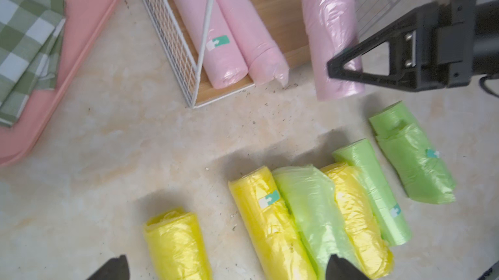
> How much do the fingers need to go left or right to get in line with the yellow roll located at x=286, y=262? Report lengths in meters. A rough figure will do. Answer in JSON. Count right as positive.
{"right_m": 0.07}
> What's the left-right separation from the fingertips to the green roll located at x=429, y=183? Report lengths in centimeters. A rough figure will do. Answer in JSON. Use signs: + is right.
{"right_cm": 29}
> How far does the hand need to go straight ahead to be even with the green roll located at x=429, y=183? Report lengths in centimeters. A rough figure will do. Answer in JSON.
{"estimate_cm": 18}
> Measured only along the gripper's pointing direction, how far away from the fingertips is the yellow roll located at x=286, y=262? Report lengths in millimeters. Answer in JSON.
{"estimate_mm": 87}
